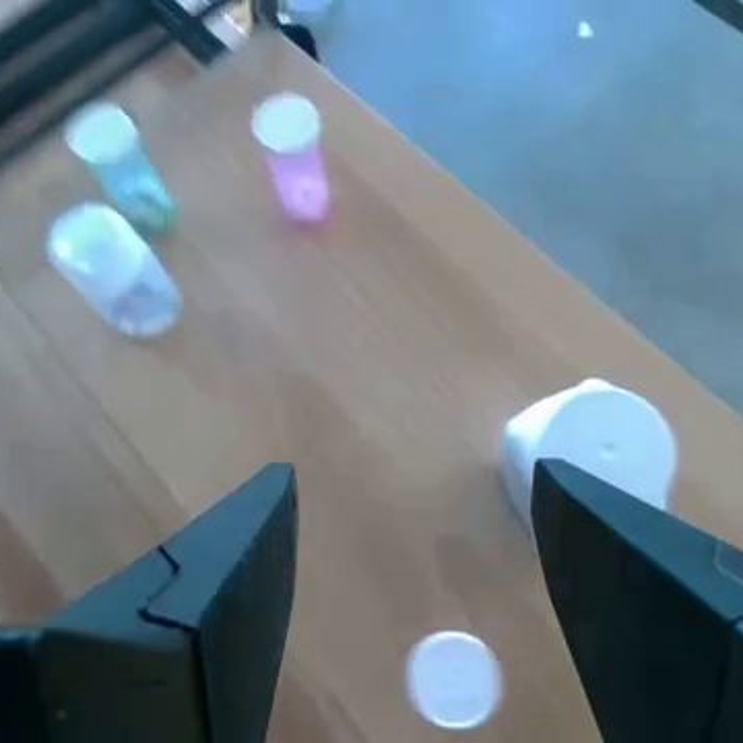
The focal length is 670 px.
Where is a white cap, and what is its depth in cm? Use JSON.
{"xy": [453, 659], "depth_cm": 19.8}
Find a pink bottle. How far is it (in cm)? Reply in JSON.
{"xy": [287, 120], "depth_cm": 26.8}
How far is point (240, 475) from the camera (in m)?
0.279
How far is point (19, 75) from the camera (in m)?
0.533
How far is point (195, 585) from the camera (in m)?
0.065
